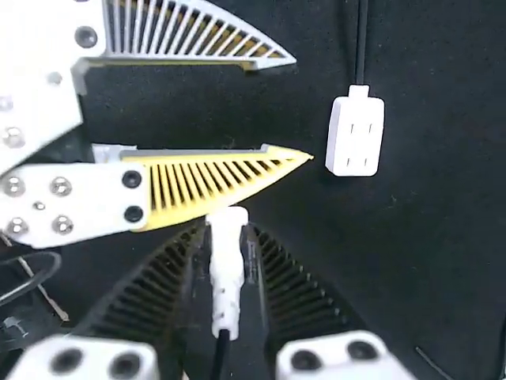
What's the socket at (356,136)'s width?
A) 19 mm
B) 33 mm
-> B) 33 mm
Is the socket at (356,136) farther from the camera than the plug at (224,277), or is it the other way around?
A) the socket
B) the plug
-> A) the socket
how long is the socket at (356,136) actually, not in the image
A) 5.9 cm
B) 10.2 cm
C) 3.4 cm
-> A) 5.9 cm
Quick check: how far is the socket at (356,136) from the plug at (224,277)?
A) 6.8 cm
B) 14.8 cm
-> B) 14.8 cm
